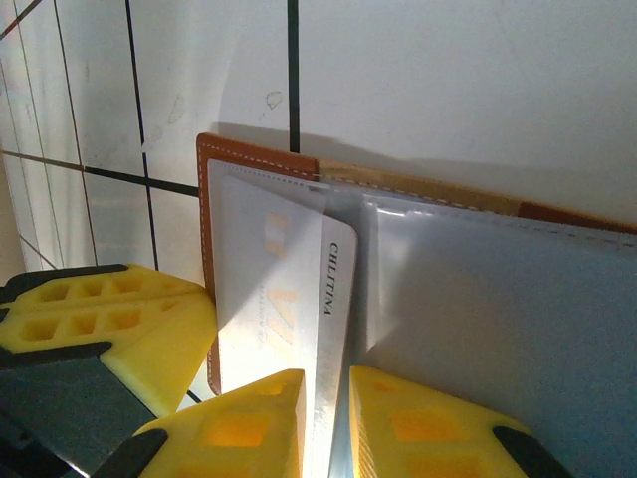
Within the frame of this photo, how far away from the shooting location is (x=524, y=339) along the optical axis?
0.221ft

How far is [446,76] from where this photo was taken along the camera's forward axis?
0.072 m

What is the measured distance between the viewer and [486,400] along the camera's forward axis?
0.247 ft

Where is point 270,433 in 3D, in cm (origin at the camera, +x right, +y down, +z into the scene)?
(-0.8, 3.1, 6.3)

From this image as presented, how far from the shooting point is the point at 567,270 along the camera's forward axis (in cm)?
6.1

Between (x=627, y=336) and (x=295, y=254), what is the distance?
6.9 centimetres

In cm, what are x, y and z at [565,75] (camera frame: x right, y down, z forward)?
(3.7, -2.5, 5.9)

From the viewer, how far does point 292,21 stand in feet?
0.315

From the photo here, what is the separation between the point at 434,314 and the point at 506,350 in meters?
0.015

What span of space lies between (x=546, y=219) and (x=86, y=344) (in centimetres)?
12.0

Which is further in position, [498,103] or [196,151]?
[196,151]

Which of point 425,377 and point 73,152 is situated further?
point 73,152

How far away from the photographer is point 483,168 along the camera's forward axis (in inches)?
2.76

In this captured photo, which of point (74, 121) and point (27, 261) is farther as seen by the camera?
point (27, 261)

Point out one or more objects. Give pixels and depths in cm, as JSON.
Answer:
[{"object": "credit card", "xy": [284, 289], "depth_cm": 10.7}]

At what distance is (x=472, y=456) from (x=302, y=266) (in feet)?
0.186

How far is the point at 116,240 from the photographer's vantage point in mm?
223

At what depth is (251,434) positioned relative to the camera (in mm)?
71
